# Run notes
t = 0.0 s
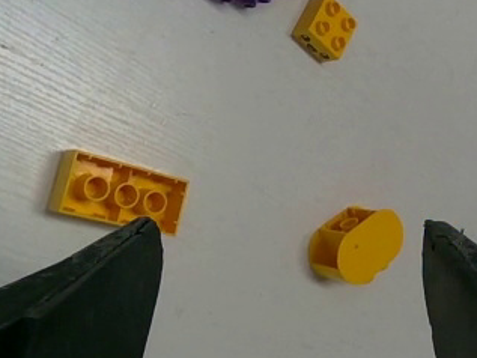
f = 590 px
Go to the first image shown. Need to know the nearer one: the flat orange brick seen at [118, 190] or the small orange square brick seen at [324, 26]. The flat orange brick is nearer.
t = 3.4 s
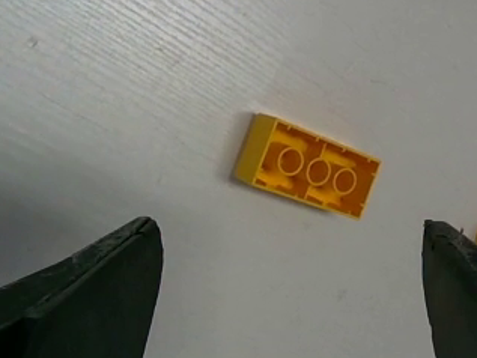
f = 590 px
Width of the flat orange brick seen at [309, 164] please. It's about 3.3 centimetres across.
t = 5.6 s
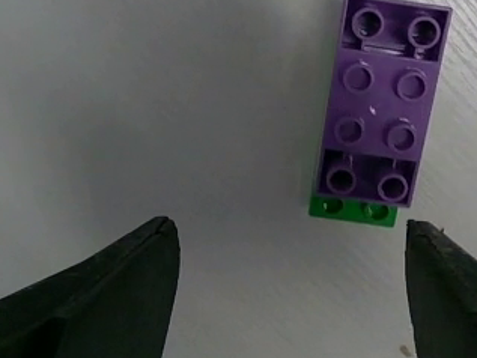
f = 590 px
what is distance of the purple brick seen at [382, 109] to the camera I'd estimate 17.9 centimetres.
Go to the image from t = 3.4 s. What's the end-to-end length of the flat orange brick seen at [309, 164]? Around 6.9 centimetres, longest side.
